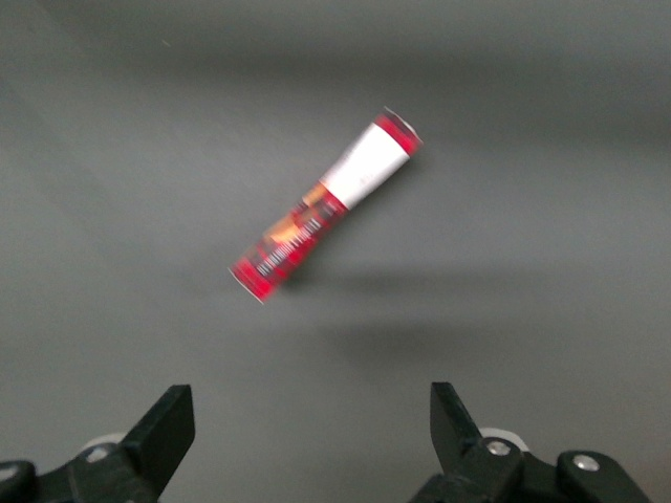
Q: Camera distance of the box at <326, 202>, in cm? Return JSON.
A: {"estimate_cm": 37.1}
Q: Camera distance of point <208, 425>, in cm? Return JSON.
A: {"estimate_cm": 51.0}
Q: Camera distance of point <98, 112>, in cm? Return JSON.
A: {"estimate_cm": 45.8}
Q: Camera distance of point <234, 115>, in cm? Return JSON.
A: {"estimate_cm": 46.0}
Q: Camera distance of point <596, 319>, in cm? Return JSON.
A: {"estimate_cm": 49.4}
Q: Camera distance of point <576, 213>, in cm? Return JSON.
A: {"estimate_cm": 47.7}
